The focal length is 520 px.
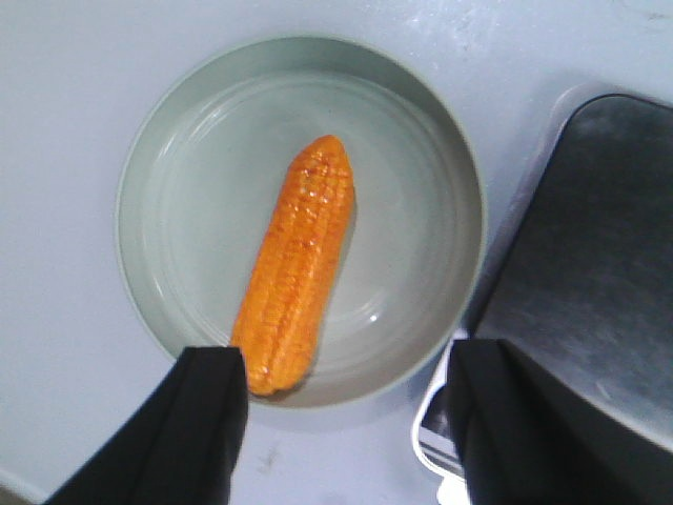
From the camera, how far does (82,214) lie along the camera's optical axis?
0.314 m

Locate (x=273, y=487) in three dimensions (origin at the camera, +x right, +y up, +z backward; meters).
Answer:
(-0.034, -0.140, -0.296)

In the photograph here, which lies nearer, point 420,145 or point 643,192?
point 643,192

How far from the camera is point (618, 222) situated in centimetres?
22.5

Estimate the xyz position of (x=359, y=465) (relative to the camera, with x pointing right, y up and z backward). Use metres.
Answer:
(0.014, -0.124, -0.287)

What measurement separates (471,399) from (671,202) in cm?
17.7

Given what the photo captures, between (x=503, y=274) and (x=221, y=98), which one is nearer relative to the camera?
(x=503, y=274)

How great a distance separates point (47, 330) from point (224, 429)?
28.0cm

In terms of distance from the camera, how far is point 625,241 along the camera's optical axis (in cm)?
22.5

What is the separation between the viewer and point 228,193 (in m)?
0.289

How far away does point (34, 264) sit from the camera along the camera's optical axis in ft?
1.053

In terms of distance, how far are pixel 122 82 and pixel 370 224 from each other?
0.170m

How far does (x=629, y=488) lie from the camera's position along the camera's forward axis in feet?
0.218

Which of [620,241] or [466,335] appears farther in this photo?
[466,335]

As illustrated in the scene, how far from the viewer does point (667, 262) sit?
0.730ft

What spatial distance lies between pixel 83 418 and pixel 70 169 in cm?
15.1

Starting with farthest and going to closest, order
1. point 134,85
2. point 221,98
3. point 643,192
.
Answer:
1. point 134,85
2. point 221,98
3. point 643,192

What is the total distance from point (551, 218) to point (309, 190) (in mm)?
110

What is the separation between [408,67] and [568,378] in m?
0.159

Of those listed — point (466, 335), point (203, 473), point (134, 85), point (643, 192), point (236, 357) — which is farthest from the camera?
point (134, 85)

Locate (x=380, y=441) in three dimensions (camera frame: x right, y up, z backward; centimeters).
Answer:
(2.6, -11.0, -28.5)

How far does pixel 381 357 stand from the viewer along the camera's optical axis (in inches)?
10.56

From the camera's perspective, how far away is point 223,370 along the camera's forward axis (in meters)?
0.099
